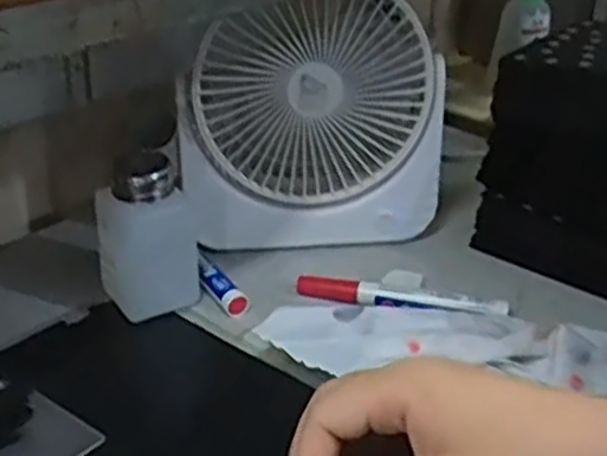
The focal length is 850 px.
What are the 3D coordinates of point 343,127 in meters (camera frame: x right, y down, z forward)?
(0.029, -0.071, 0.608)

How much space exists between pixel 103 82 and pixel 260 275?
0.228 metres

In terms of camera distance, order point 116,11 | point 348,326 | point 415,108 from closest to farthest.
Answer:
1. point 116,11
2. point 348,326
3. point 415,108

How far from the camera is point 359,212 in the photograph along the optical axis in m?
0.646

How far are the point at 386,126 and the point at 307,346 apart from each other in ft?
0.588

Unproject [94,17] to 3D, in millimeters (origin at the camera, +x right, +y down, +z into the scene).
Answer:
(-87, -87, 353)

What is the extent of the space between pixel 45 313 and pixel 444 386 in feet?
1.082

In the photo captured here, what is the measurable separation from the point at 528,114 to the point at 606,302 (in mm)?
141

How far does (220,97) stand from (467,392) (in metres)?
0.335

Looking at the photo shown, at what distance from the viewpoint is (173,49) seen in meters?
0.771

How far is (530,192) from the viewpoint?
0.618 metres

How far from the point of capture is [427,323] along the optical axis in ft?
1.800

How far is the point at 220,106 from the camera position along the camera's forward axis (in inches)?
23.69

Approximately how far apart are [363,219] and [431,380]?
1.075ft

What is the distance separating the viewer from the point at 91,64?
27.32 inches

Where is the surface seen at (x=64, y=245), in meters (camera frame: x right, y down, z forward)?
(-0.185, 0.014, 0.659)

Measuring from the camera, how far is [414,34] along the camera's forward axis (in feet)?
1.926

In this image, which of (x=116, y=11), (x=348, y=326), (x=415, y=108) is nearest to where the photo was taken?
(x=116, y=11)

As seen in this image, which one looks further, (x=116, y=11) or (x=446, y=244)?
(x=446, y=244)

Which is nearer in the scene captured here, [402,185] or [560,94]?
[560,94]

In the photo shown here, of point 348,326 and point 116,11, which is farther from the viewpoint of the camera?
point 348,326

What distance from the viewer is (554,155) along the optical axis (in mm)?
596

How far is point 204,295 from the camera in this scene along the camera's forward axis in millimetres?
582
